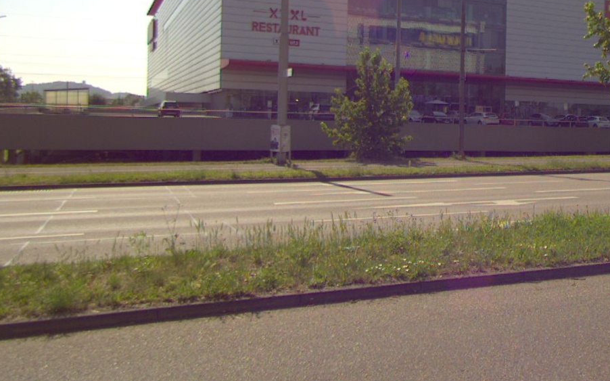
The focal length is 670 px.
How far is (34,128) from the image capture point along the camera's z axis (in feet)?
87.9

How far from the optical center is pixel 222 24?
263 feet

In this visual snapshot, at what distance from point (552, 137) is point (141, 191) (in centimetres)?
2444

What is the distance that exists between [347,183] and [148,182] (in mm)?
4981

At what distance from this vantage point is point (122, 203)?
518 inches

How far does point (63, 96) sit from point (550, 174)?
2541 inches

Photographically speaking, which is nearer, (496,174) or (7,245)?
(7,245)

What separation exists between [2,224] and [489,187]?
31.4ft

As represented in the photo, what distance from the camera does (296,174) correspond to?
19.0 metres

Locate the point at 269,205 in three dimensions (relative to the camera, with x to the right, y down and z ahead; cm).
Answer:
(-59, 24, 1240)

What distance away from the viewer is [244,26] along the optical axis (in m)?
81.0

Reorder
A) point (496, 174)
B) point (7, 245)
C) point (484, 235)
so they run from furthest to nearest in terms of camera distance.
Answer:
point (496, 174)
point (7, 245)
point (484, 235)

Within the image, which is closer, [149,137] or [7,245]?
[7,245]

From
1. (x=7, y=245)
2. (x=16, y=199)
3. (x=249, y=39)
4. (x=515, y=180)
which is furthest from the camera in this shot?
(x=249, y=39)

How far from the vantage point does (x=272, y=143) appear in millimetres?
23550

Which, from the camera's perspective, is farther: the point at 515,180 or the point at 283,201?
the point at 515,180

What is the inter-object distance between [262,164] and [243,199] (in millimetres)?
8531

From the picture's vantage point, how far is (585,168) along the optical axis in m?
21.0

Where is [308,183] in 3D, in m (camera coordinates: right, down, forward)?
(0.14, -0.20, 17.27)

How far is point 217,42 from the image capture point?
80337 millimetres

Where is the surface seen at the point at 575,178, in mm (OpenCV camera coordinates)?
(7065, -228, 16575)

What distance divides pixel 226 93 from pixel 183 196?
68.9m

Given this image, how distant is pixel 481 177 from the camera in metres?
17.8
